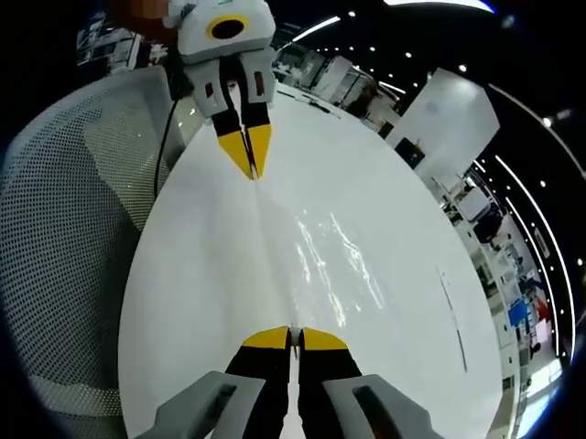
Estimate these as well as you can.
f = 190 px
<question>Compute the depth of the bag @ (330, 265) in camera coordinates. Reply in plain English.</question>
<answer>The z-distance from the camera to the bag @ (330, 265) is 24.3 cm.</answer>
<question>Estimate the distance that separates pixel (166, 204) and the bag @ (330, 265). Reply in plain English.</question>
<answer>The bag @ (330, 265) lies at a distance from pixel (166, 204) of about 21.7 cm.</answer>
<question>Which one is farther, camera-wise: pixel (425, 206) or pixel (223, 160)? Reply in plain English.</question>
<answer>As for pixel (425, 206) and pixel (223, 160), the farther away is pixel (425, 206).</answer>
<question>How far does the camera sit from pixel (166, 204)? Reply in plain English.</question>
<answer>The image puts pixel (166, 204) at a depth of 19.0 cm.</answer>
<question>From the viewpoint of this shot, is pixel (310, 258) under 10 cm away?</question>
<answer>nope</answer>
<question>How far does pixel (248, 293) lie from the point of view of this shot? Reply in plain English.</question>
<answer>Pixel (248, 293) sits 17.6 cm from the camera.</answer>
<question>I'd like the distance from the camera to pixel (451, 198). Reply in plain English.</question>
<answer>Relative to the camera, pixel (451, 198) sits at a depth of 158.0 cm.</answer>
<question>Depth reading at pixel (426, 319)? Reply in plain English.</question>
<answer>In camera coordinates, pixel (426, 319) has a depth of 26.1 cm.</answer>
